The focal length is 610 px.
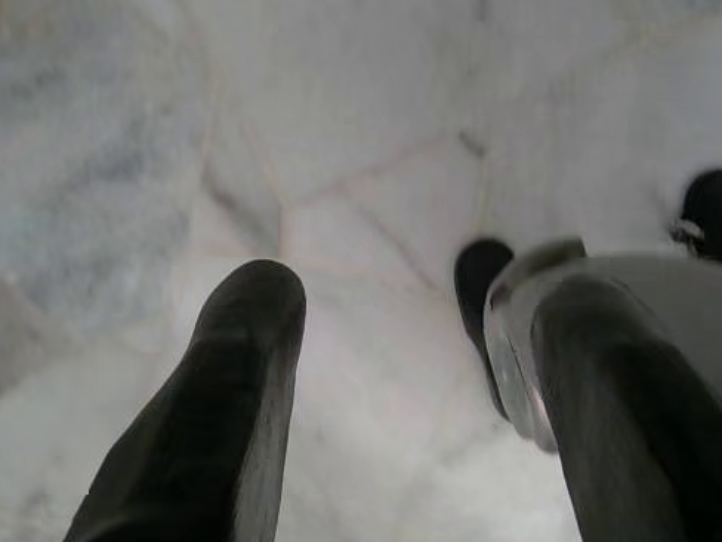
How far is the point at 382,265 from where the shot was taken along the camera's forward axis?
620 mm

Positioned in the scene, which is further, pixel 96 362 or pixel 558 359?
pixel 96 362

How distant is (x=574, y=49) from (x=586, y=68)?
2.2cm

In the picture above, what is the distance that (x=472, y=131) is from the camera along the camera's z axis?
59.3cm

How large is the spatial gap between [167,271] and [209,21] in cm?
25.4

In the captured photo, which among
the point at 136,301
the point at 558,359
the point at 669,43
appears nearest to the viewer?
the point at 558,359

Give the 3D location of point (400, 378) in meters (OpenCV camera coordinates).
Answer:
(0.041, 0.113, 0.634)

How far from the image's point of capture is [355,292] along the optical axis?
62.6cm

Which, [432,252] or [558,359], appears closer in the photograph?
[558,359]

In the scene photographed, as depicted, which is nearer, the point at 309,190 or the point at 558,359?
the point at 558,359

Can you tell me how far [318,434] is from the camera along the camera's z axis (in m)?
0.651

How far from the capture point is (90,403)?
2.193 feet

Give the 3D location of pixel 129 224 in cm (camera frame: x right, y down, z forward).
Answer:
(-24.1, -4.8, 63.4)

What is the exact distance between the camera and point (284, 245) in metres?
0.625

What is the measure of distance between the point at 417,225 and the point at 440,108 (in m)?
0.117

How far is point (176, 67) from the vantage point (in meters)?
0.606

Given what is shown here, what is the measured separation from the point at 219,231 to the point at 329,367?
0.597 feet

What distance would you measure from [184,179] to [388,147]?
21.1 centimetres

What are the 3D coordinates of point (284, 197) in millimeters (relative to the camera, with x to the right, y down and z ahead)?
(-77, -74, 618)

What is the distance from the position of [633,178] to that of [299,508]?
495 mm

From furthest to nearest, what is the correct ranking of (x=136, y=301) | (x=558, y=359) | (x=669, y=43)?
1. (x=136, y=301)
2. (x=669, y=43)
3. (x=558, y=359)

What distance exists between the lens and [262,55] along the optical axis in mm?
598

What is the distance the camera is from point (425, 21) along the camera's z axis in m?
0.582
